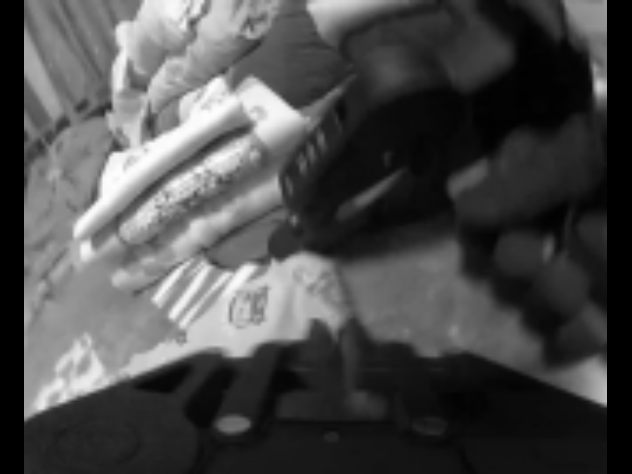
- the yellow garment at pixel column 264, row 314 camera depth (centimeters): 18.6
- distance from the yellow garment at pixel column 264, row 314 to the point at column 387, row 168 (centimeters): 10.8
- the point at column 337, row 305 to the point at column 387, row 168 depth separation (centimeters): 3.4
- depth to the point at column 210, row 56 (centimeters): 49.2
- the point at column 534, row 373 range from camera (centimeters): 10.0
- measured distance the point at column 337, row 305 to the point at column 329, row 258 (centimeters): 4.4
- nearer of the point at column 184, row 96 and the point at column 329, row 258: point at column 329, row 258
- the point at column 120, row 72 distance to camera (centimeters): 65.3
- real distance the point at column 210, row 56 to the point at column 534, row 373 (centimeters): 59.5
